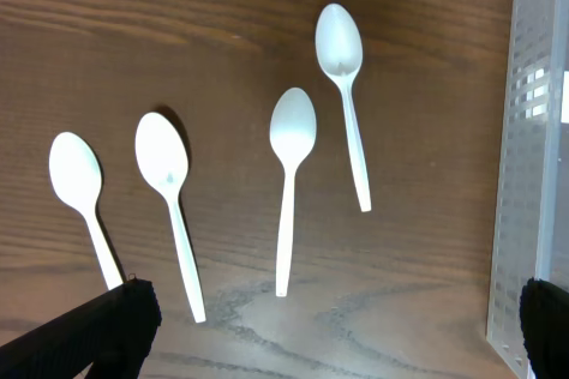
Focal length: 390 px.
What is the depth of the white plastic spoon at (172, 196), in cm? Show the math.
Physical size ≈ 15.8 cm
Edge pixels: (149, 113), (203, 304)
Apparent size = √((203 - 149)² + (304 - 113)²) = 198 px
Distance = focal length × physical size / apparent size = 390 × 15.8 / 198 = 31.1 cm
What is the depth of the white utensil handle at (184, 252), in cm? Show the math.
Physical size ≈ 9.9 cm
Edge pixels: (174, 201), (199, 322)
Apparent size = √((199 - 174)² + (322 - 201)²) = 124 px
Distance = focal length × physical size / apparent size = 390 × 9.9 / 124 = 31.1 cm
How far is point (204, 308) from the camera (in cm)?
31.1
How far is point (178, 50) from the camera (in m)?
0.318
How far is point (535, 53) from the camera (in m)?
0.280
